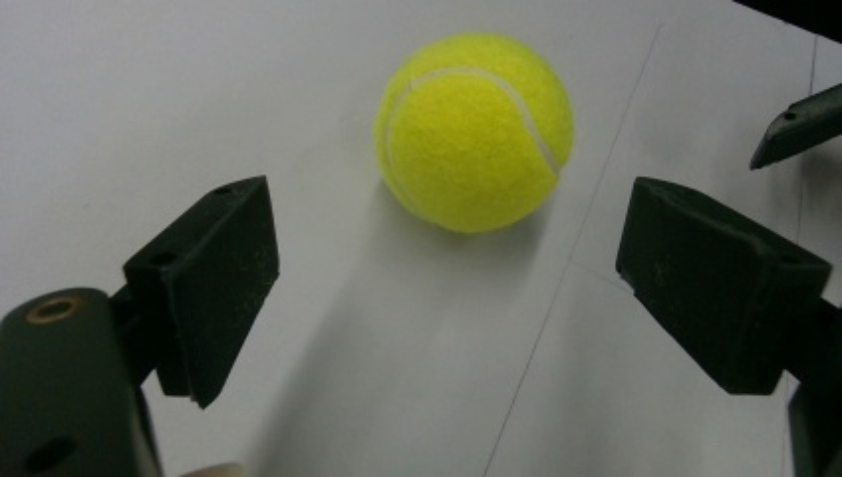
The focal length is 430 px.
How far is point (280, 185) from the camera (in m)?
0.17
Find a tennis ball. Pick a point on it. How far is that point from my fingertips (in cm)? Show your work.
Where the fingertips would meet: pixel (439, 220), depth: about 10.8 cm
Tennis ball: pixel (475, 116), depth: about 12.1 cm
Ahead = object depth - fingertip depth = 12.1 - 10.8 = 1.3 cm
Right of the fingertips: about 1.1 cm
Down from the fingertips: about -3.0 cm
Distance = sqrt(ahead^2 + right^2 + down^2) = sqrt(1.3^2 + 1.1^2 + (-3.0)^2) = 3.4 cm
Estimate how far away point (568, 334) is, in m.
0.16
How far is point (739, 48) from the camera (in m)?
0.27
